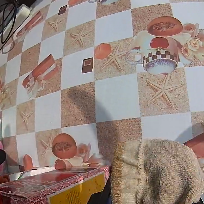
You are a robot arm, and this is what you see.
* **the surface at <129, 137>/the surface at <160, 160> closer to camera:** the surface at <160, 160>
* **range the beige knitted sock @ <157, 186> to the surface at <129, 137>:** 15 cm
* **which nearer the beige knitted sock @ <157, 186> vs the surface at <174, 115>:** the beige knitted sock @ <157, 186>
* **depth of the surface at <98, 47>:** 27 cm
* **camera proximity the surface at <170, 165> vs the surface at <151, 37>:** the surface at <170, 165>
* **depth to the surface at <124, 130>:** 22 cm
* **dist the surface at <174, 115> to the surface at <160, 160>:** 13 cm
